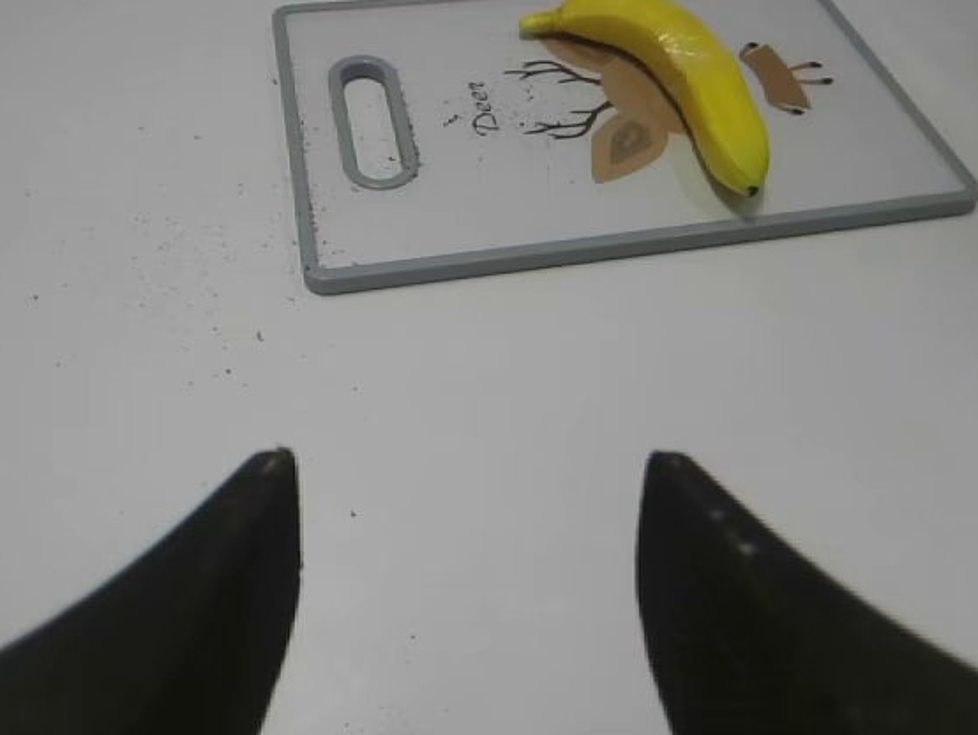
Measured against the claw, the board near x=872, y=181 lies right.
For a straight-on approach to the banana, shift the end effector 11.8 cm right and 1.9 cm up.
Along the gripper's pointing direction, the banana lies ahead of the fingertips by 38.3 cm.
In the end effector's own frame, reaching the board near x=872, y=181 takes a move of 21.7 cm right, 3.7 cm down and 35.0 cm forward.
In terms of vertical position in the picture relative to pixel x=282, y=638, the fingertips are further up.
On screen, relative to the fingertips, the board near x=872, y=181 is higher.
